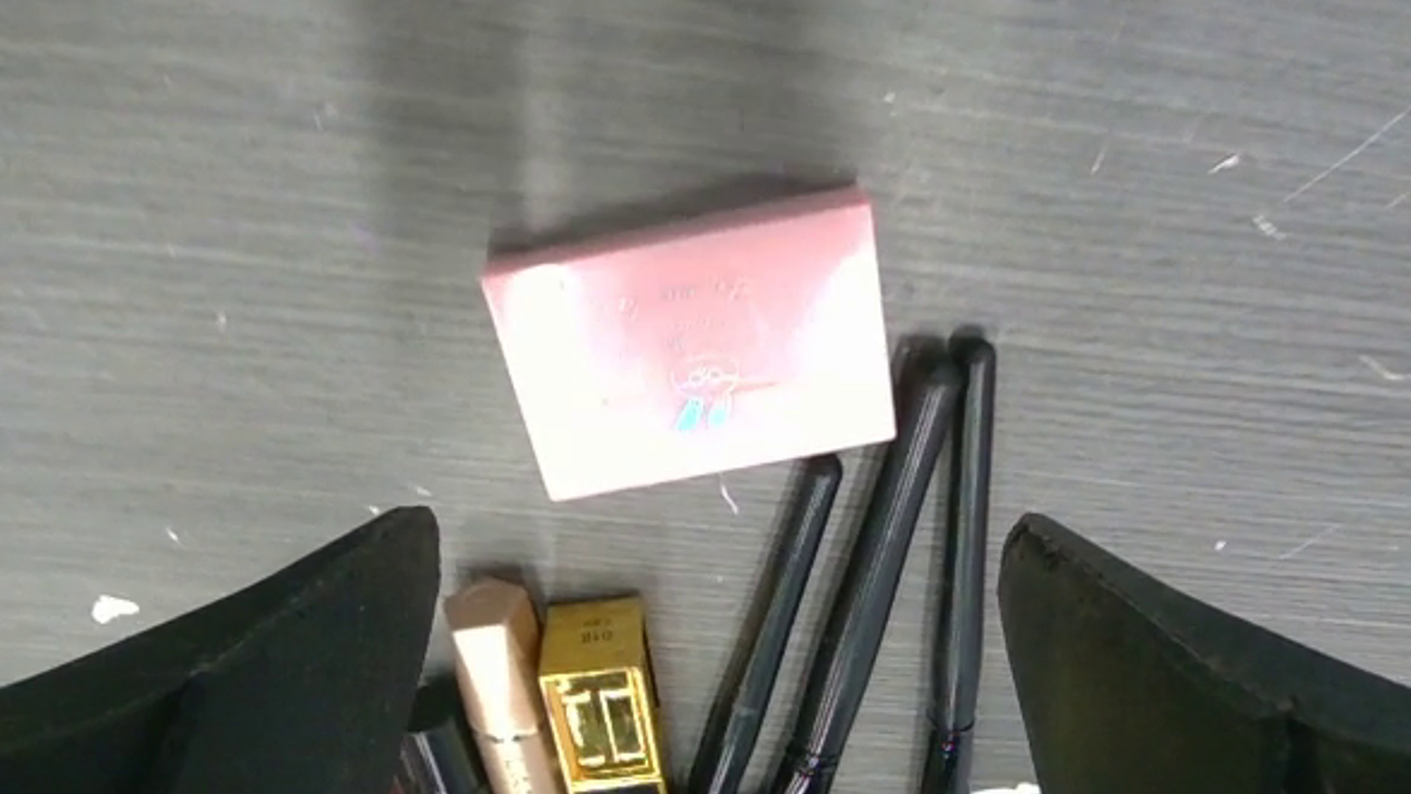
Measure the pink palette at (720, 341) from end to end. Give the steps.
Physical size: about 7.1 cm
Edges: (513, 382), (879, 311)
Size in the image = sqrt((879 - 513)^2 + (382 - 311)^2) = 373 px
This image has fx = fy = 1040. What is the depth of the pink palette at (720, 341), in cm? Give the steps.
Depth = focal length * physical size / size in the image = 1040 * 7.1 / 373 = 19.8 cm
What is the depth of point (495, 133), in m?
0.19
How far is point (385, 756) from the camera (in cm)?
12.8
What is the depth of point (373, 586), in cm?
12.3
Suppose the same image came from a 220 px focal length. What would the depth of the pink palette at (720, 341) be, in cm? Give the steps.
Depth = focal length * physical size / size in the image = 220 * 7.1 / 373 = 4.2 cm
